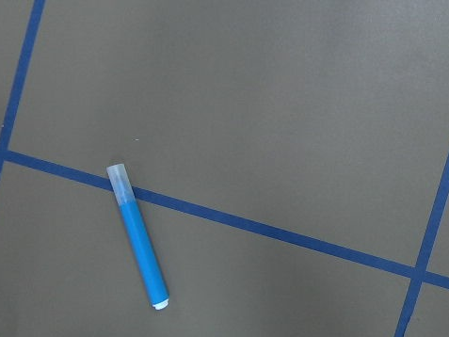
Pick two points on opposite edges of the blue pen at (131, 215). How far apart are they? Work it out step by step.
Physical size ≈ 13.3 cm
Edge pixels: (115, 165), (162, 308)
Size in the image = √((162 - 115)² + (308 - 165)²) = 151 px
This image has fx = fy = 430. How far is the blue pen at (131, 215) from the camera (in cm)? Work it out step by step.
Depth = focal length × physical size / size in the image = 430 × 13.3 / 151 = 37.9 cm
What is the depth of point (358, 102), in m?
0.389
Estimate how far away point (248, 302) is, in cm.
39.2
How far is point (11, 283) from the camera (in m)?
0.398
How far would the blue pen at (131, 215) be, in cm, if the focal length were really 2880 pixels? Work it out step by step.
Depth = focal length × physical size / size in the image = 2880 × 13.3 / 151 = 253.7 cm
